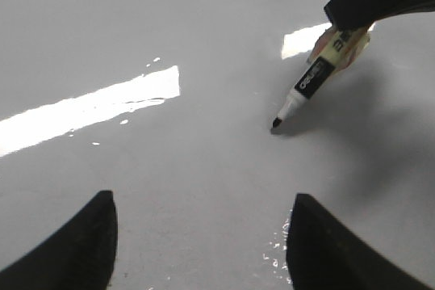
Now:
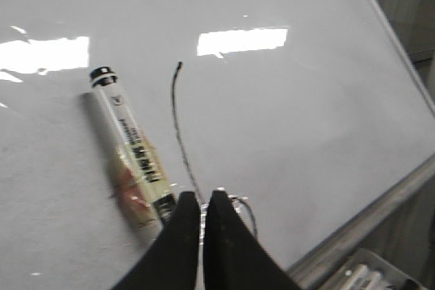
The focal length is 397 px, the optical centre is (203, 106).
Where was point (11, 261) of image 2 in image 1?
out of view
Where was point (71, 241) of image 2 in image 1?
out of view
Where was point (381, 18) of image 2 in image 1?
out of view
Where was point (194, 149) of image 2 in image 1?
hidden
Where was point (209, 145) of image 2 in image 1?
hidden
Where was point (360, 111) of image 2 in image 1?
out of view
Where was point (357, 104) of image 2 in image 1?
out of view
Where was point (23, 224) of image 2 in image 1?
out of view
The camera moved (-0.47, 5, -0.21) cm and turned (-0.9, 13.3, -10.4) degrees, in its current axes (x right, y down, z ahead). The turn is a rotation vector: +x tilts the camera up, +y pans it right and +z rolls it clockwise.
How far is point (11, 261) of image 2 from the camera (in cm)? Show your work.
In image 1: out of view, so can't triangulate
Depth ~ 17.9 cm
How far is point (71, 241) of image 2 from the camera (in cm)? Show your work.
In image 1: out of view, so can't triangulate
Depth ~ 19.8 cm
